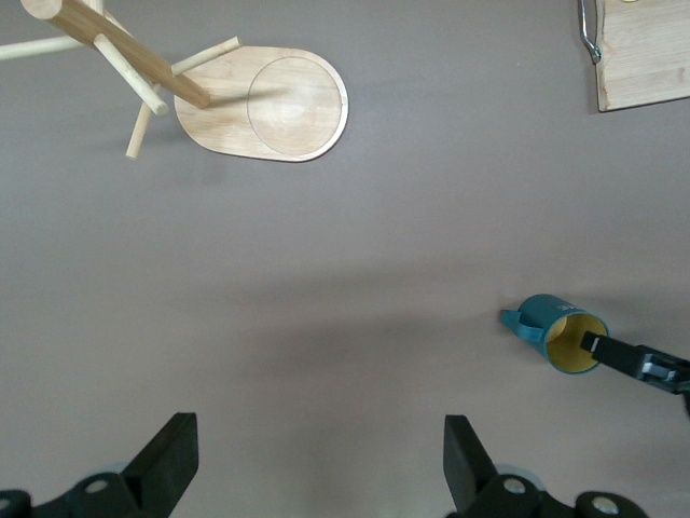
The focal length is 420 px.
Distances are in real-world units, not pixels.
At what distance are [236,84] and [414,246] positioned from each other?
12.15 inches

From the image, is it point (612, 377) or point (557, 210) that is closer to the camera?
point (557, 210)

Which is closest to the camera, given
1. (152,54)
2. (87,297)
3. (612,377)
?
(152,54)

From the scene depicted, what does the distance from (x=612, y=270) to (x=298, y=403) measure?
48.5cm

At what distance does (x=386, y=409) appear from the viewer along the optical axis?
0.612m

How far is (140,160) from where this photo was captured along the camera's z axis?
1.777 feet

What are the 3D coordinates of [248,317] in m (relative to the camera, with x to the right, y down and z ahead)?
(-0.139, 0.075, 0.583)

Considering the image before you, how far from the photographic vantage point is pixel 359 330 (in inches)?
23.21

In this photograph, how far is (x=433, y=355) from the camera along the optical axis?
0.599m

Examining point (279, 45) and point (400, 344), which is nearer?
point (279, 45)

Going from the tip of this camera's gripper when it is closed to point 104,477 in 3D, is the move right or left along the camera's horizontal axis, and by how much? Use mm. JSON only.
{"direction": "left", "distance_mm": 52}

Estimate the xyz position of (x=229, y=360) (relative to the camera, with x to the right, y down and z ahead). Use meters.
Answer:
(-0.170, 0.138, 0.594)

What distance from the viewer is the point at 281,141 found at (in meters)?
0.533

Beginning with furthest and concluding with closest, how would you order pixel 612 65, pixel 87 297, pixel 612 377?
pixel 612 377
pixel 87 297
pixel 612 65

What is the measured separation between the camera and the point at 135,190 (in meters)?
0.549

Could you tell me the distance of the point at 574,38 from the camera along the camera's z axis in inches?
20.60

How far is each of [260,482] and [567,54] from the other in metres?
0.734

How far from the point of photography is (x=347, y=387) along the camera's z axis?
60.5 centimetres

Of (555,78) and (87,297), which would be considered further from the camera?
(87,297)

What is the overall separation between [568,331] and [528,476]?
24.2cm

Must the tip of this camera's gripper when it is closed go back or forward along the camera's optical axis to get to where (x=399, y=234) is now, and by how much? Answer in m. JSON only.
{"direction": "forward", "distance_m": 0.402}

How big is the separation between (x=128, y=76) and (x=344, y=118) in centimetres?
27.5

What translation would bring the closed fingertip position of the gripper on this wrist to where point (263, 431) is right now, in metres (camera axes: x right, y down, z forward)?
(-0.115, 0.185, 0.450)

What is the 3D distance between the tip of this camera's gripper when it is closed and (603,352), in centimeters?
42.3

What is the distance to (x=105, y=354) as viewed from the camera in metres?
0.588

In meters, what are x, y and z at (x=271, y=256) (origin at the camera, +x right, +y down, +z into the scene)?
(-0.105, -0.010, 0.568)

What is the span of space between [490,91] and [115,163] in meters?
0.494
